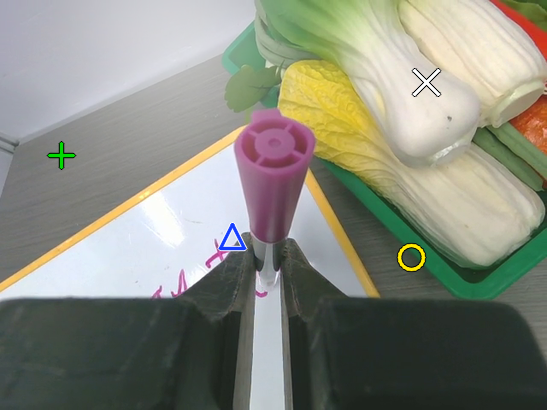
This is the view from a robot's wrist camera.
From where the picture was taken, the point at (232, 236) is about 203 mm away.
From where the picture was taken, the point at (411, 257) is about 292 mm away.
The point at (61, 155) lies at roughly 620 mm from the camera.
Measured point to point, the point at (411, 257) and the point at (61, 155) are 629 mm apart.
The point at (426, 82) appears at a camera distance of 186 mm.
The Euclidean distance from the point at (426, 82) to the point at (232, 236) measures 142 mm.
